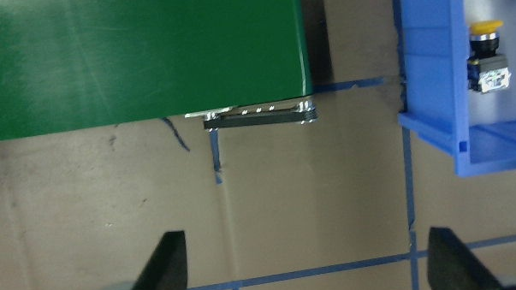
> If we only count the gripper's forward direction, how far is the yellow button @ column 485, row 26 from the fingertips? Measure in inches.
12.1 inches
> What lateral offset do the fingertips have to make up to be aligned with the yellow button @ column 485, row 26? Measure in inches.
Right: 8.9 inches
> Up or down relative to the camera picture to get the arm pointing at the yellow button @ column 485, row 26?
Up
